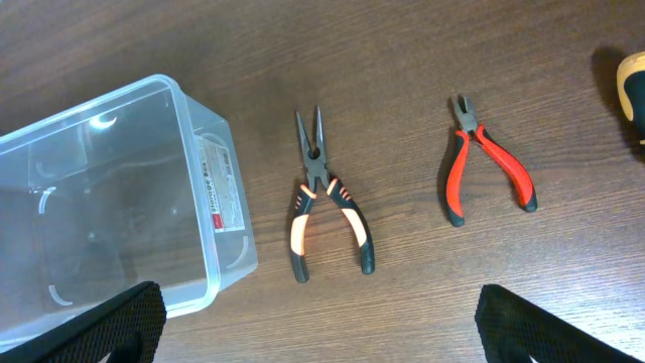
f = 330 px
1. Measure how far the black-and-yellow screwdriver at (632, 107) sits above or below the gripper's centerline in the wrist view.
2.0 cm up.
2. Measure the gap from the fingertips to the container at (124, 210).
I estimate 36.3 cm.
3. side-to-side offset of the black-and-yellow screwdriver at (632, 107) from fingertips
Maybe 23.5 cm to the right.
4. How far are the fingers' ends from the red-handled pliers at (471, 129)?
24.1 cm away.
5. distance camera the black-and-yellow screwdriver at (632, 107)
Estimated at 24.5 cm.
